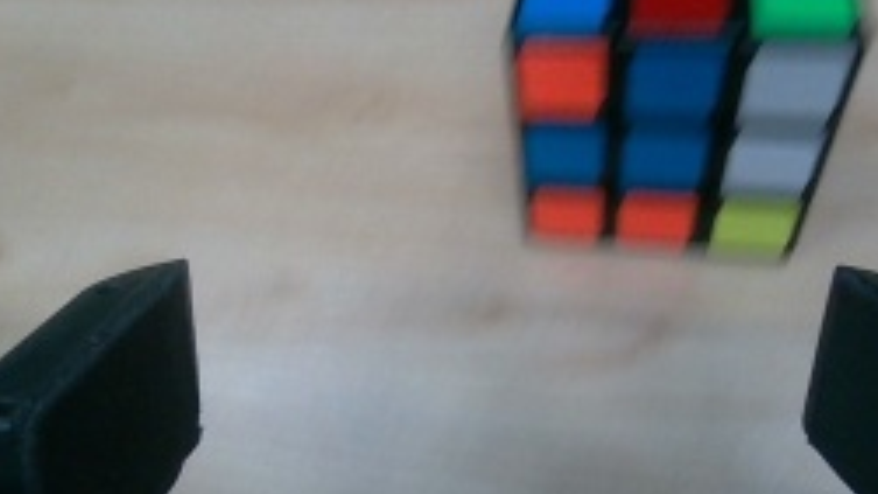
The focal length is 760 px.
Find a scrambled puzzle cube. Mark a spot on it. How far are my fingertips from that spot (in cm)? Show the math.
Where the fingertips would meet: pixel (485, 313), depth ~ 11.2 cm
Scrambled puzzle cube: pixel (687, 29), depth ~ 12.3 cm
Ahead = object depth - fingertip depth = 12.3 - 11.2 = 1.1 cm
Right of the fingertips ~ 3.4 cm
Down from the fingertips ~ -4.5 cm
Straight-line distance = sqrt(ahead**2 + right**2 + down**2) = sqrt(1.1**2 + 3.4**2 + (-4.5)**2) = 5.7 cm
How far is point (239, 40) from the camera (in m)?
0.238
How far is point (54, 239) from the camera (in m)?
0.199
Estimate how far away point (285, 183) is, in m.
0.197
